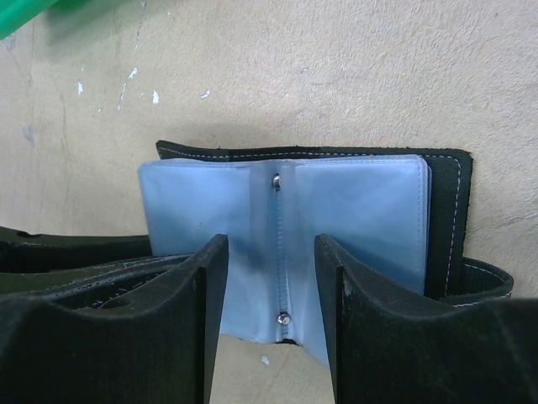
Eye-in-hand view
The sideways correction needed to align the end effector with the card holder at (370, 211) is 4.0 cm right.
